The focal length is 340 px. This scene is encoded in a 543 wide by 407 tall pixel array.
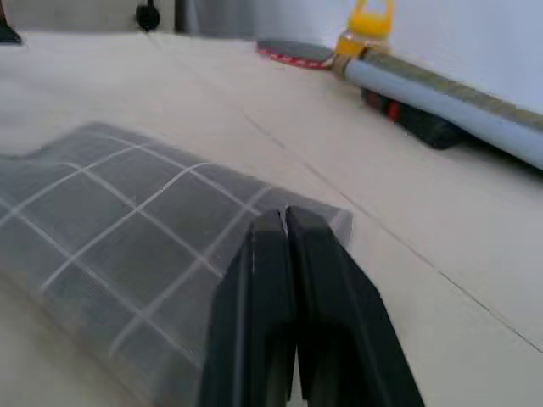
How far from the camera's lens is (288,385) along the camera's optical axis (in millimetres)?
63

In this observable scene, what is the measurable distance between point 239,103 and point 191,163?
224mm

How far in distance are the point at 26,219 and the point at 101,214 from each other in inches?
1.25

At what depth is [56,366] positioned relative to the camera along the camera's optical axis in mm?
121

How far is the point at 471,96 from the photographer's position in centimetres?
37.0

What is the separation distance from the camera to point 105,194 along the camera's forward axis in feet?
0.540

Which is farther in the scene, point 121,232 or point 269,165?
point 269,165

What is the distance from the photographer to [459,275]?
204mm

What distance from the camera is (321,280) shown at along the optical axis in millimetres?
63

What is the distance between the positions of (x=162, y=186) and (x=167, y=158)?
1.26 inches

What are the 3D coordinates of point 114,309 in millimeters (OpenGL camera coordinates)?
(-57, -40, -125)

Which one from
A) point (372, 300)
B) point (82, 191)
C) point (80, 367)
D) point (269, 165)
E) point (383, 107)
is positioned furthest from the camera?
point (383, 107)

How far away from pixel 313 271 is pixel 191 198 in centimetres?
11.5

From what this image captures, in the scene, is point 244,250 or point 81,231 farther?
point 81,231

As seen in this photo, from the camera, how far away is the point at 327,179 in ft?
0.904

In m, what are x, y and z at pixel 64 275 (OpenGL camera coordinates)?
(-0.081, -0.030, -0.133)

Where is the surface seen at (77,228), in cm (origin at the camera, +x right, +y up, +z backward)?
(-8.5, -1.2, -14.9)

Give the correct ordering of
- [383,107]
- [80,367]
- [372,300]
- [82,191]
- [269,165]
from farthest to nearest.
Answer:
1. [383,107]
2. [269,165]
3. [82,191]
4. [80,367]
5. [372,300]

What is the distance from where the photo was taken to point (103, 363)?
118 mm

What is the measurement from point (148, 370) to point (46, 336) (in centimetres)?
4.8

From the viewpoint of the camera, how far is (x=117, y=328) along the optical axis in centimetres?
12.1

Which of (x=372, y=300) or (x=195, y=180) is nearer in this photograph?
(x=372, y=300)

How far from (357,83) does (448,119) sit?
11.6 cm
